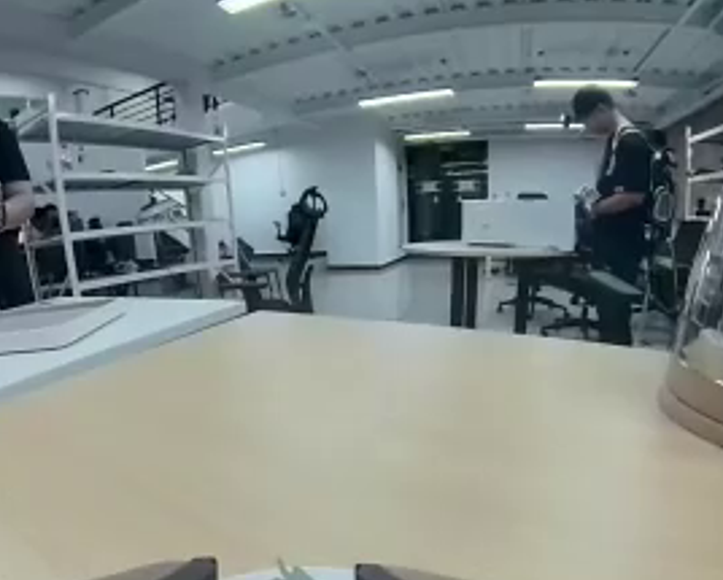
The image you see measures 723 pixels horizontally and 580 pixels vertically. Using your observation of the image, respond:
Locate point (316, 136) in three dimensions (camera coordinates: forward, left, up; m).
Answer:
(5.067, 0.515, 1.926)

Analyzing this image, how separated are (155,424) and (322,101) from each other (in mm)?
5375

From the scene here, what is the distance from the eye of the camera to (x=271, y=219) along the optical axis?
203.20 inches

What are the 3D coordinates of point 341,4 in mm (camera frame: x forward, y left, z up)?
(3385, 100, 2539)

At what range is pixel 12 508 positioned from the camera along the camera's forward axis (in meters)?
0.171

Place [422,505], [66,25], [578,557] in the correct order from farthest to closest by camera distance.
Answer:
1. [66,25]
2. [422,505]
3. [578,557]

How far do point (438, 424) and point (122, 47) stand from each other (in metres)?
4.466

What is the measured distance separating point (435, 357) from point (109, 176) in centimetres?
304.2

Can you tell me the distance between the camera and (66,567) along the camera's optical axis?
0.447ft

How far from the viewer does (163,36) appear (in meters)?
3.388

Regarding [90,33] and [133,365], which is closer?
[133,365]

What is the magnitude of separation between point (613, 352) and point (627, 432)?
21.1cm

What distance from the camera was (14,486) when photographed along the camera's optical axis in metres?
0.193

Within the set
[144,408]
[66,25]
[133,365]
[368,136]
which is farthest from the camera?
[368,136]

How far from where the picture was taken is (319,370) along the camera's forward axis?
0.414 m

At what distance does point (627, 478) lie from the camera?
0.218 m

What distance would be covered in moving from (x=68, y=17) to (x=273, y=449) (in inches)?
159.63

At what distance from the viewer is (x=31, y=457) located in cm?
23.0

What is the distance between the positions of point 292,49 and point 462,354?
14.789ft

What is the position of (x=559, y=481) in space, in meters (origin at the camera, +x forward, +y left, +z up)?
(0.220, -0.122, -0.109)

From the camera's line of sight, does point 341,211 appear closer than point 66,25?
No

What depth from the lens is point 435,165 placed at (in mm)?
5300

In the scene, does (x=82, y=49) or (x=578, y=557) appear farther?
(x=82, y=49)
